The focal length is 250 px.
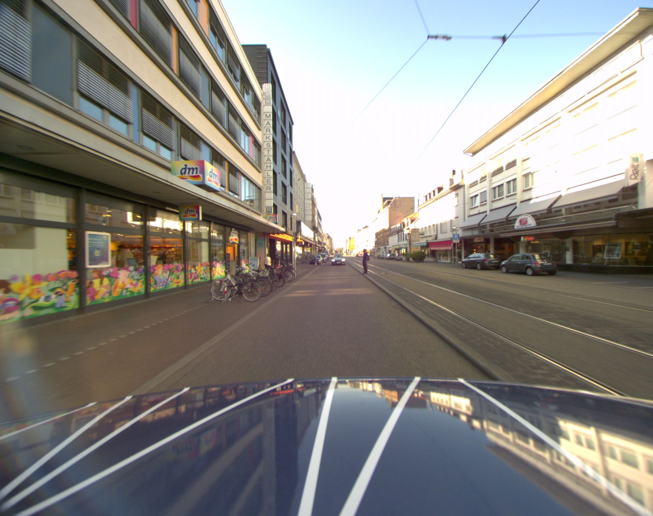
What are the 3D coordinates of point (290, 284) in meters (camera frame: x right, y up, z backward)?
(-2.00, -1.48, -13.93)

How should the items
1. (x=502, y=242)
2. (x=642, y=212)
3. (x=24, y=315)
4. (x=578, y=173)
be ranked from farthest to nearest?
(x=502, y=242) > (x=578, y=173) > (x=642, y=212) > (x=24, y=315)

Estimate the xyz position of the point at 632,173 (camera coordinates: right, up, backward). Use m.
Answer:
(16.67, 4.60, -12.68)

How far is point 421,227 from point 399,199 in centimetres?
3382

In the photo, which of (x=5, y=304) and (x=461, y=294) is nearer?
(x=5, y=304)

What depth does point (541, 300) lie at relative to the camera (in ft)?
24.8

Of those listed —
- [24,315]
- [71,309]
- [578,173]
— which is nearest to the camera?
[24,315]

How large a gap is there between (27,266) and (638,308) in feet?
50.5

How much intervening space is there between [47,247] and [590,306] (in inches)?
547

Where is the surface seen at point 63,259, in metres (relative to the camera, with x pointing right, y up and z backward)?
(-6.23, -0.04, -6.06)

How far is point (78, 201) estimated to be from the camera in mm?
6278

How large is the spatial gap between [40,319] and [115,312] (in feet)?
5.62

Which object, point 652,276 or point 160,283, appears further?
point 652,276

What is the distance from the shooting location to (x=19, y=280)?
527cm

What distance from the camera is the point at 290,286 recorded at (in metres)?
12.9

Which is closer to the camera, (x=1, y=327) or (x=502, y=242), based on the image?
(x=1, y=327)

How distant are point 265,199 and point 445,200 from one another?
2824 centimetres

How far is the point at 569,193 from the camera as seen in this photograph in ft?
55.2

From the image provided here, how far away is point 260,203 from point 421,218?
36285 millimetres

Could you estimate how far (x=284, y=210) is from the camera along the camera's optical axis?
2862 centimetres

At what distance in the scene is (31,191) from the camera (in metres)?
5.38

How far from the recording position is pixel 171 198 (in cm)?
789

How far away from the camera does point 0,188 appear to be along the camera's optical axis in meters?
4.93
